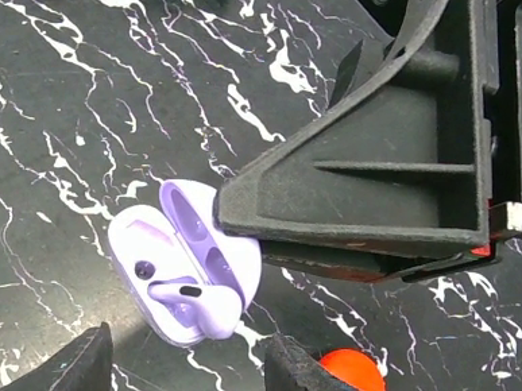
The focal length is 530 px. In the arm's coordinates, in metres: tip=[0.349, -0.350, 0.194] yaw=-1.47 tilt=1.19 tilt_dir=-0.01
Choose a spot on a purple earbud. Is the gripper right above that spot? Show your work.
Purple earbud: pixel (219, 306)
Going straight down, the gripper lands at: (172, 352)
Offset right in the picture: about 0.010 m
Offset up in the picture: about 0.011 m
Picture right, in the arm's axes = (cos(yaw), sin(yaw)) = (cos(-1.47), sin(-1.47)) = (0.101, -0.995)
Picture up, in the arm's axes = (-sin(yaw), cos(yaw)) = (0.995, 0.101)
Move = offset right * picture right + offset up * picture up = 0.010 * (0.101, -0.995) + 0.011 * (0.995, 0.101) = (0.012, -0.009) m
New position = tip + move = (0.349, -0.350) + (0.012, -0.009) = (0.361, -0.359) m
Distance to move = sqrt(0.012^2 + (-0.009)^2) = 0.015 m
Lined up (within 0.02 m)? 0.015 < 0.02, so yes
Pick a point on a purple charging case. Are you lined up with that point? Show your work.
Purple charging case: pixel (173, 244)
Going straight down, the gripper lands at: (172, 352)
Offset right in the picture: about -0.002 m
Offset up in the picture: about 0.034 m
Picture right, in the arm's axes = (cos(yaw), sin(yaw)) = (cos(-1.47), sin(-1.47)) = (0.101, -0.995)
Picture up, in the arm's axes = (-sin(yaw), cos(yaw)) = (0.995, 0.101)
Move = offset right * picture right + offset up * picture up = -0.002 * (0.101, -0.995) + 0.034 * (0.995, 0.101) = (0.034, 0.005) m
New position = tip + move = (0.349, -0.350) + (0.034, 0.005) = (0.383, -0.345) m
Distance to move = sqrt(0.034^2 + 0.005^2) = 0.034 m
Lined up (within 0.02 m)? 0.034 >= 0.02, so no
